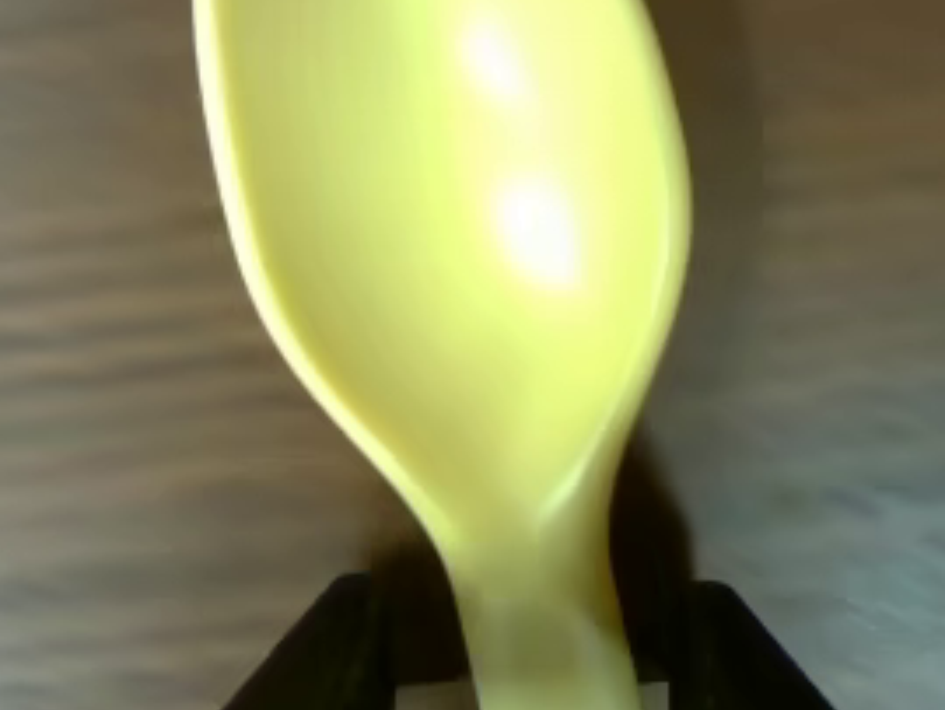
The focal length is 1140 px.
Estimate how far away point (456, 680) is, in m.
0.100
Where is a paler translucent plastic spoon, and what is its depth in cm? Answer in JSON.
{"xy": [449, 152], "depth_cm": 8.3}
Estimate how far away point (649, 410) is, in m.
0.095
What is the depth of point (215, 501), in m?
0.095
